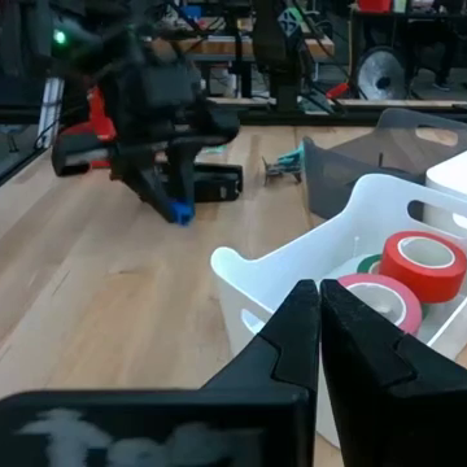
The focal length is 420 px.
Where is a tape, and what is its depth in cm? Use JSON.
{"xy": [423, 258], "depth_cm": 31.1}
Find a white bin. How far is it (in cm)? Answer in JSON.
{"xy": [256, 283], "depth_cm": 27.6}
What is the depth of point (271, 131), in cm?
70.7
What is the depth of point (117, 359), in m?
0.291
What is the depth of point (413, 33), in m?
3.560
